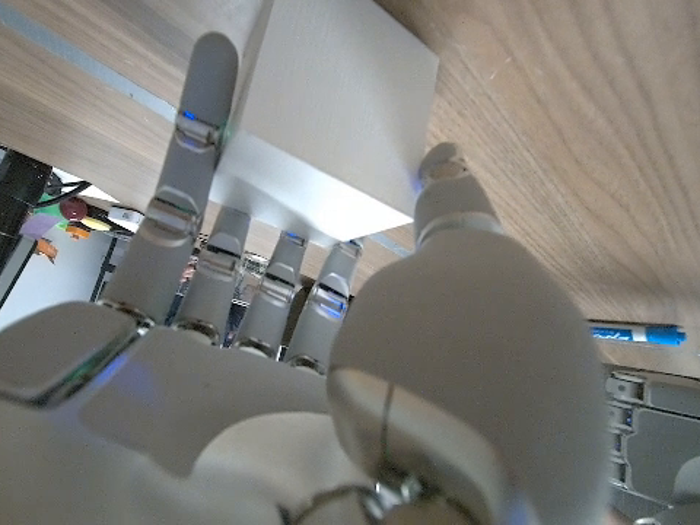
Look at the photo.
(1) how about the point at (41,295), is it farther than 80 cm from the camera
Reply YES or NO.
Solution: YES
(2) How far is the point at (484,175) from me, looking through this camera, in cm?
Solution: About 20.1 cm.
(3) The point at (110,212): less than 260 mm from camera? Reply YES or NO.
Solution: NO
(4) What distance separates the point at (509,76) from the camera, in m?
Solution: Its depth is about 0.137 m.
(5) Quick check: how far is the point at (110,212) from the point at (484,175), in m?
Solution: Close to 0.755 m.
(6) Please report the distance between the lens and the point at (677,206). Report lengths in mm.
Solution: Looks like 194 mm.
